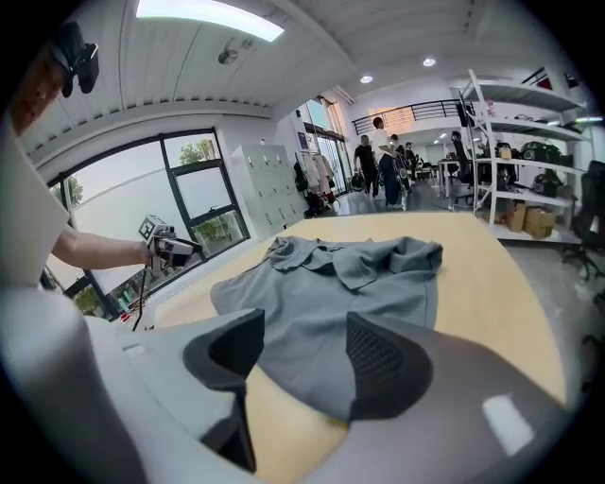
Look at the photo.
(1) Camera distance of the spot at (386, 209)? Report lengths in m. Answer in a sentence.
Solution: The camera depth at the spot at (386, 209) is 2.45 m.
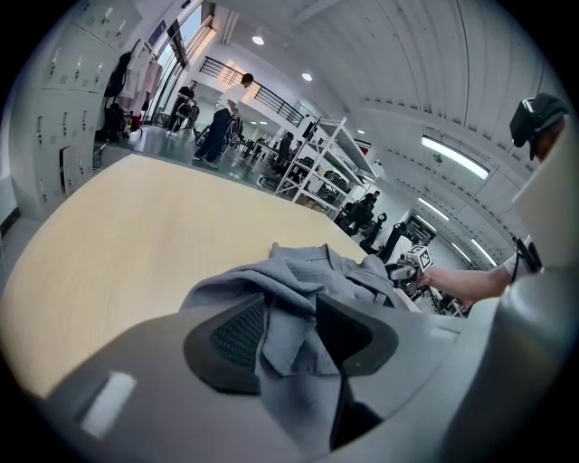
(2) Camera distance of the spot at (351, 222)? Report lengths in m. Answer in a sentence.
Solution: The camera depth at the spot at (351, 222) is 2.74 m.
